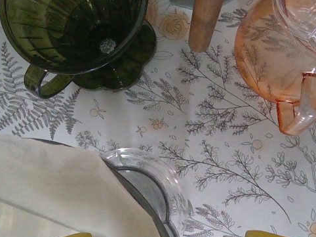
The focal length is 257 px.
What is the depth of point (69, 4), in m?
0.216
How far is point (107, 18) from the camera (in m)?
0.235
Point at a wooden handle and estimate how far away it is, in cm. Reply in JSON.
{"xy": [206, 18], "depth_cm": 18.0}
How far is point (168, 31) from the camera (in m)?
0.250
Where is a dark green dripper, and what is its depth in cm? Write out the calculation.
Pixel: (73, 28)
Edges: (10, 43), (155, 43)
Size in the image = 155 - 10 = 145 px
Real size ≈ 12.4 cm
Distance = focal length · real size / size in the image = 257 · 12.4 / 145 = 22.0 cm
